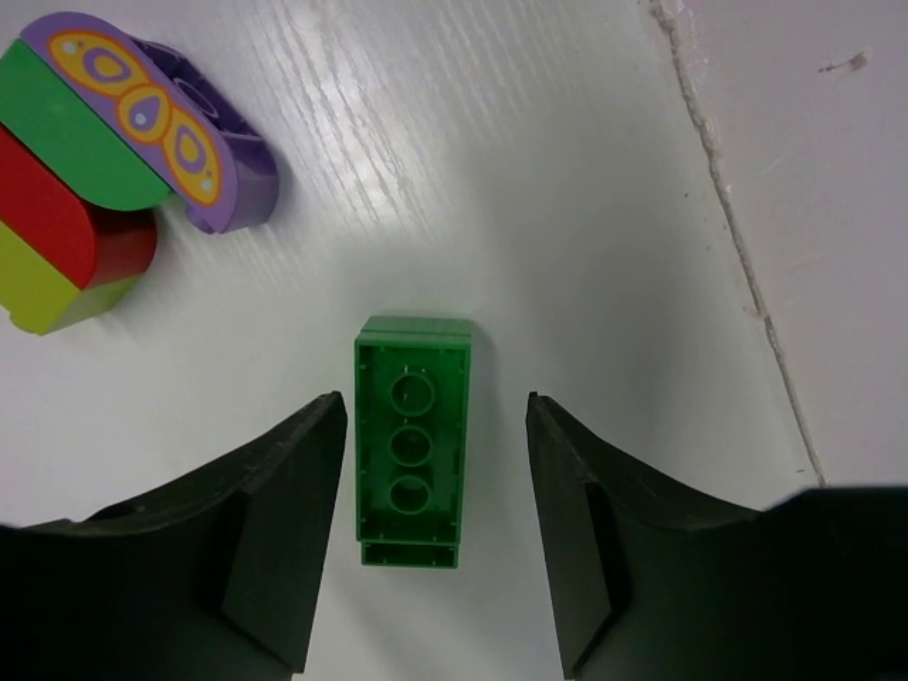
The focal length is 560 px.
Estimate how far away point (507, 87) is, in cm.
16.1
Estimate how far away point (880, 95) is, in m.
0.156
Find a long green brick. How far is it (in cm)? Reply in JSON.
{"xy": [412, 361], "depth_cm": 15.3}
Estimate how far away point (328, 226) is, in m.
0.172
